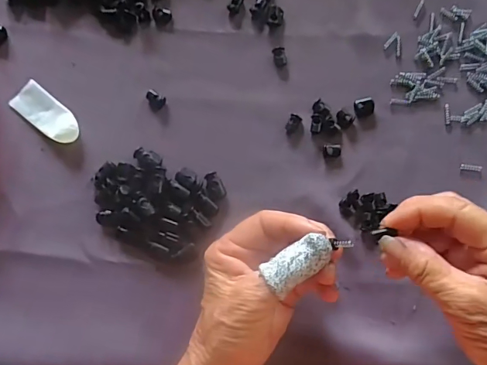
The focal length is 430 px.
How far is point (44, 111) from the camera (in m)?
0.324
